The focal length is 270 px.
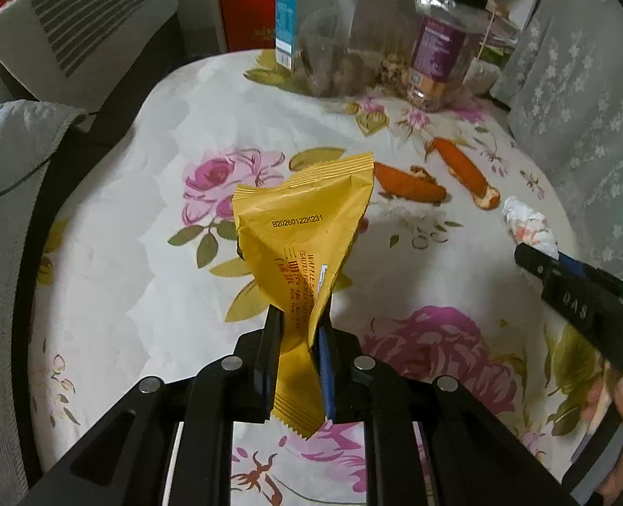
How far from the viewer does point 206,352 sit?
0.159m

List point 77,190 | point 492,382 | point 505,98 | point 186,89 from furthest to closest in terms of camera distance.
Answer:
point 505,98, point 186,89, point 77,190, point 492,382

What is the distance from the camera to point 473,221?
0.210m

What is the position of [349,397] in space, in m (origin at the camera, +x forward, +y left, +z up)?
(0.068, -0.011, -0.041)

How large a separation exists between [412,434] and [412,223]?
178 millimetres

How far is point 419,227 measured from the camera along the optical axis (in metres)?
0.204

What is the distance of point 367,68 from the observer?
0.260 meters

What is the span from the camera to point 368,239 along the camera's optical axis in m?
0.197

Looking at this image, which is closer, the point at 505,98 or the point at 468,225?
the point at 468,225

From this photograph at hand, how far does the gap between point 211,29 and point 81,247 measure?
96.3cm

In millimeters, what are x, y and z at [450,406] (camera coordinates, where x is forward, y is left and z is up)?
(57, -38, -42)

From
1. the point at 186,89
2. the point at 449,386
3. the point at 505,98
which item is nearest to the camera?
the point at 449,386

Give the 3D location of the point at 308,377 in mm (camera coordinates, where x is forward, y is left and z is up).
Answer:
(108, 1, -54)

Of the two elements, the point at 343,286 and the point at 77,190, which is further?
the point at 77,190

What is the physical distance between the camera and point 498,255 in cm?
19.9

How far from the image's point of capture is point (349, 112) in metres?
0.246

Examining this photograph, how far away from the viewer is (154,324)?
163 mm

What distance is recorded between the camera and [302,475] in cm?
13.1

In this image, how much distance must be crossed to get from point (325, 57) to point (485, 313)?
27.6 cm

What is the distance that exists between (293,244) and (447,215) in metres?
0.157

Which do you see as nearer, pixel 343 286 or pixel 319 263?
pixel 319 263

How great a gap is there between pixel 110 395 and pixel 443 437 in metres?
0.210

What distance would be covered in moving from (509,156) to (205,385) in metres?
0.365
